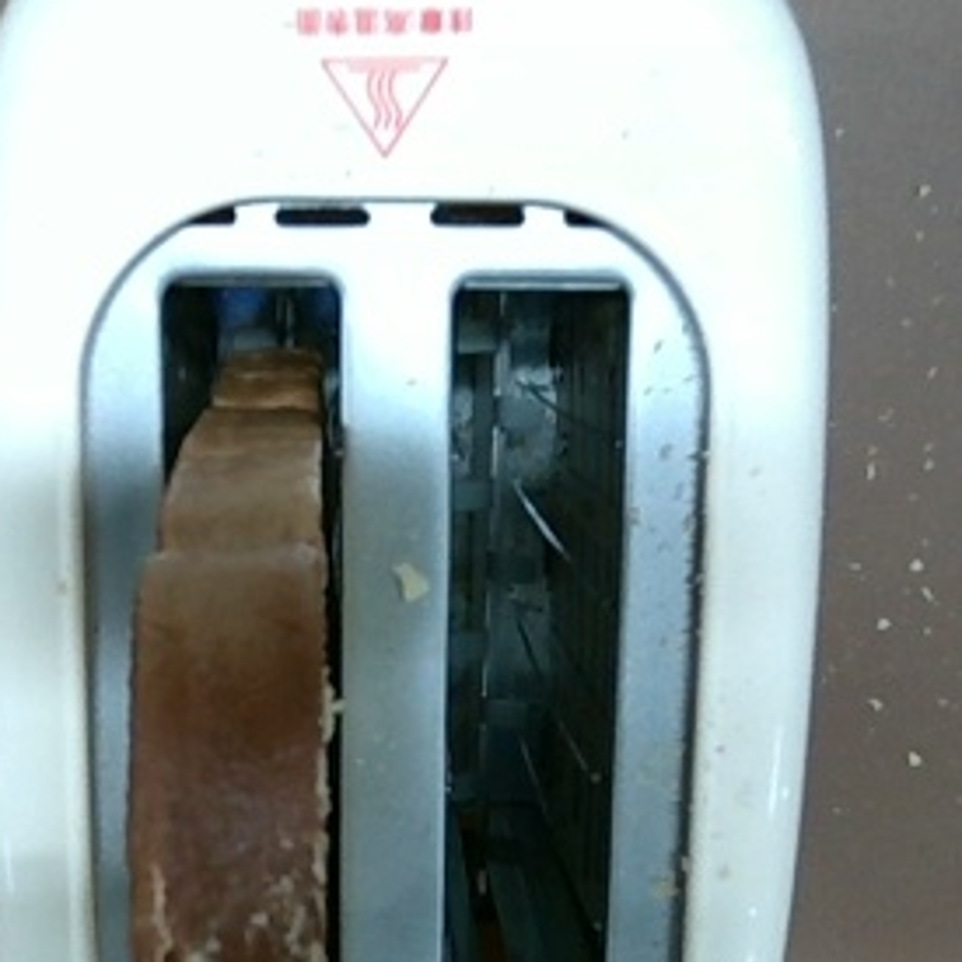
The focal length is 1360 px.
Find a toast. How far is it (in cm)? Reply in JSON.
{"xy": [236, 834], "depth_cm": 12.8}
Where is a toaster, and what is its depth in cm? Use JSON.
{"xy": [397, 99], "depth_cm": 18.5}
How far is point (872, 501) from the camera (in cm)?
35.9
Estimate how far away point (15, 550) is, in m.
0.197
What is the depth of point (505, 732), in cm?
22.3
